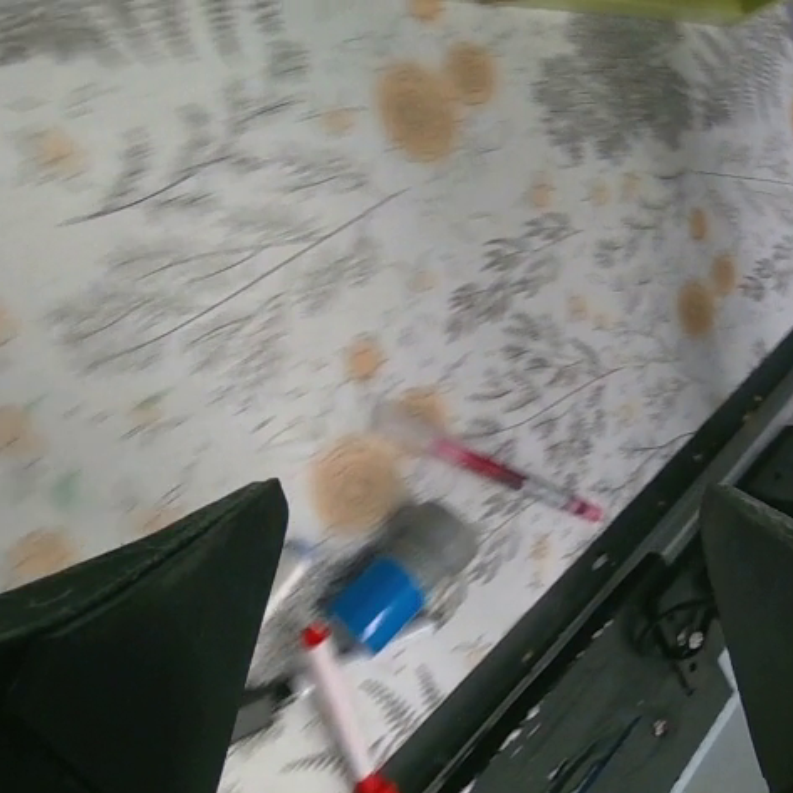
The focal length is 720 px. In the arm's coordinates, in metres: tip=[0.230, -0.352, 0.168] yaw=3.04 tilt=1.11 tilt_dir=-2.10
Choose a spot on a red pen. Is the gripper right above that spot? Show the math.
Red pen: at (399, 426)
Spot straight below the gripper: (223, 483)
Gap right in the image ~ 0.076 m
Gap up in the image ~ 0.024 m
Image right, in the arm's axes = (cos(yaw), sin(yaw)) = (cos(3.04), sin(3.04)) = (-0.995, 0.101)
Image up, in the arm's axes = (-sin(yaw), cos(yaw)) = (-0.101, -0.995)
Move = gap right * image right + gap up * image up = 0.076 * (-0.995, 0.101) + 0.024 * (-0.101, -0.995) = (-0.078, -0.016) m
Target = tip + move = (0.230, -0.352) + (-0.078, -0.016) = (0.152, -0.368) m
Distance to move = sqrt((-0.078)**2 + (-0.016)**2) = 0.080 m
Lined up (within 0.02 m)? 0.080 >= 0.02, so no
